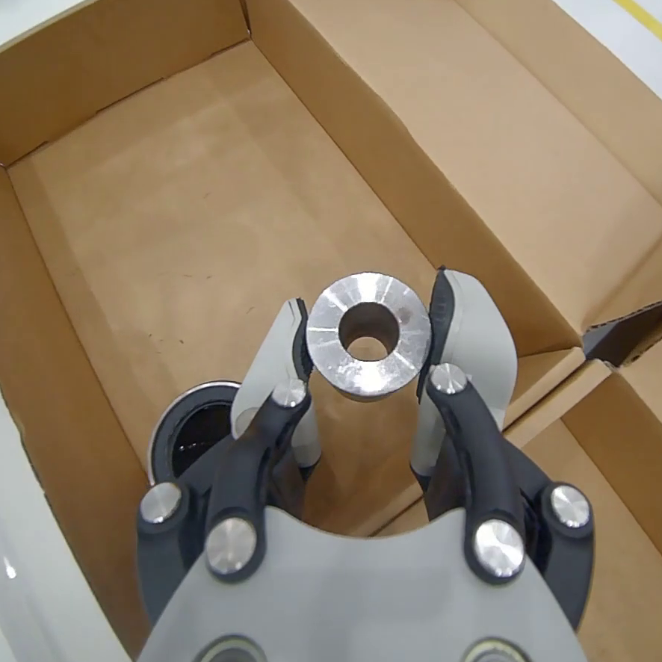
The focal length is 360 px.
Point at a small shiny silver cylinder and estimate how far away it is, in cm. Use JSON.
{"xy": [367, 302], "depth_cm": 11.4}
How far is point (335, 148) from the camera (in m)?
0.243
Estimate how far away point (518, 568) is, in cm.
5.3
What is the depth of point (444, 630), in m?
0.048
